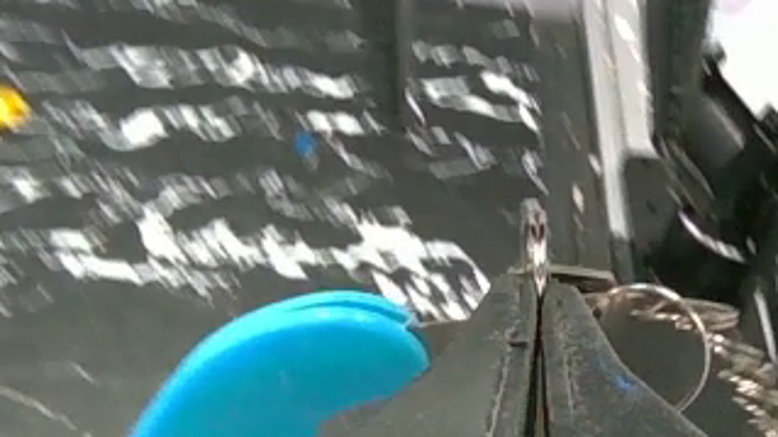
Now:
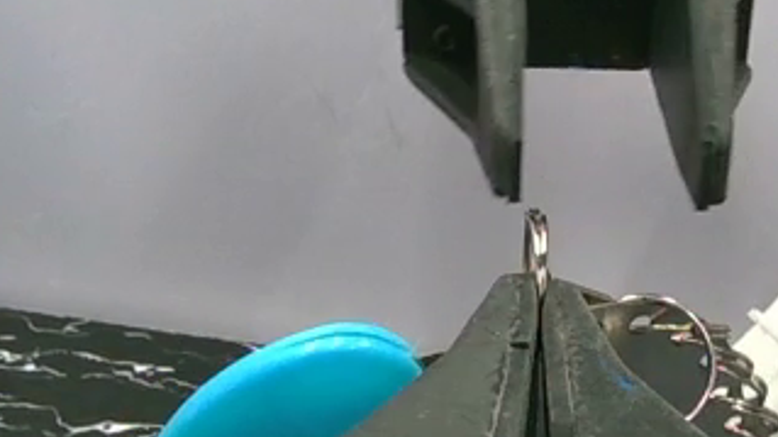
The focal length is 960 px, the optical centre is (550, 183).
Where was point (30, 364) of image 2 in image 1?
out of view
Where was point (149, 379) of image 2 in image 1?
[168, 9]
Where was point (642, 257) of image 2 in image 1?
out of view
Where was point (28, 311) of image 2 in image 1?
out of view
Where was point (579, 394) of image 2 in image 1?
on the gripper
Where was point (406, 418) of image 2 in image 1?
on the gripper
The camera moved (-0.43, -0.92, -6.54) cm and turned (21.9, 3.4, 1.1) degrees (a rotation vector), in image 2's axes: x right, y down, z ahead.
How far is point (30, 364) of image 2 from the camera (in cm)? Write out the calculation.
Match in image 1: out of view, so can't triangulate
Depth ≈ 64.8 cm
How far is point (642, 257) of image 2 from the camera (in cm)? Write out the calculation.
Match in image 1: out of view, so can't triangulate
Depth ≈ 79.3 cm
